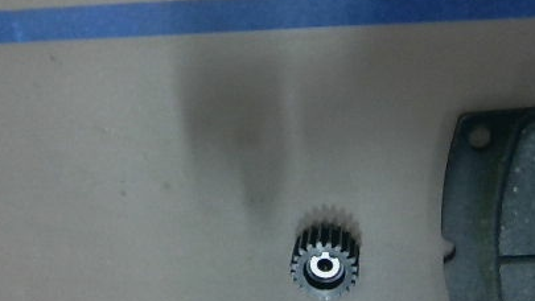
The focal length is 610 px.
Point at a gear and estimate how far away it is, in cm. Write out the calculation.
Pixel: (324, 262)
Edge pixels: (324, 223), (324, 300)
Size in pixels = 300 - 223 = 77 px
Physical size ≈ 2.4 cm
Depth = focal length × physical size / size in pixels = 610 × 2.4 / 77 = 19.0 cm
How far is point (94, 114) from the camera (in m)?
0.190
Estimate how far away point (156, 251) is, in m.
0.204
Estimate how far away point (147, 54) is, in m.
0.182
